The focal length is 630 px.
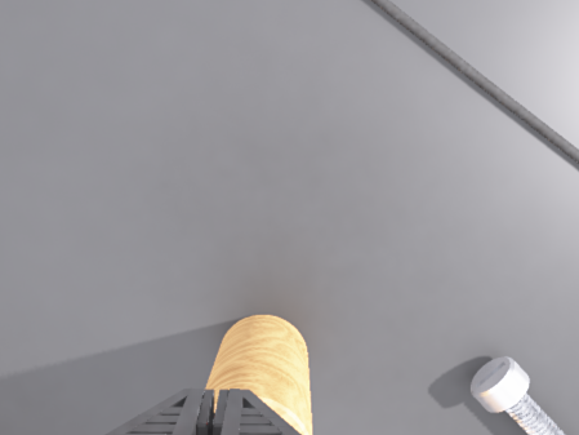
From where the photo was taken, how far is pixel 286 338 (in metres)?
0.257

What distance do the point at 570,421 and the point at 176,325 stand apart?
0.594 feet

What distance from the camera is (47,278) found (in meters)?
0.280

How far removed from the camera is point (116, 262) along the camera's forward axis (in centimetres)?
27.9

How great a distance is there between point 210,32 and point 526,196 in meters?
0.151

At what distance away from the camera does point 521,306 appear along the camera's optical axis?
28.0 centimetres

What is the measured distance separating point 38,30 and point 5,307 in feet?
0.403

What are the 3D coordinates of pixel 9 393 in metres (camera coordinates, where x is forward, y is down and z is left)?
(0.287, 0.081, 0.129)

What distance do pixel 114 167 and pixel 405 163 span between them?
12.5 cm

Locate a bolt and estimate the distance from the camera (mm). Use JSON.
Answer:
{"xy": [510, 395], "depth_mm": 261}

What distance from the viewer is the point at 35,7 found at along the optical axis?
265mm

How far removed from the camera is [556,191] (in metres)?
0.273

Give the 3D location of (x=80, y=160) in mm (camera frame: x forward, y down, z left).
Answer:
(273, -25, 91)

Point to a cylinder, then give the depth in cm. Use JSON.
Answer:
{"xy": [267, 368], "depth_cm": 21.7}

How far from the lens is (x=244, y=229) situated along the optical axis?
27.6 centimetres

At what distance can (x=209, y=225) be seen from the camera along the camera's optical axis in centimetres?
27.6
